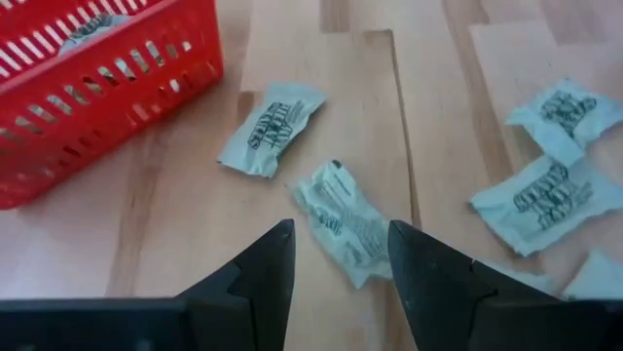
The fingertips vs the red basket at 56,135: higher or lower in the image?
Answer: lower
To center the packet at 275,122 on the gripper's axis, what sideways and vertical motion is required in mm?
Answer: left: 29 millimeters; up: 28 millimeters
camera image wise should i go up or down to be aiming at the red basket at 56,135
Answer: up
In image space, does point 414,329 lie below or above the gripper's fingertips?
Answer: below
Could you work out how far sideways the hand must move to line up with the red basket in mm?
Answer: left: 119 millimeters
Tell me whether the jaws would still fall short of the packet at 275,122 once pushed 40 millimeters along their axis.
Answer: yes
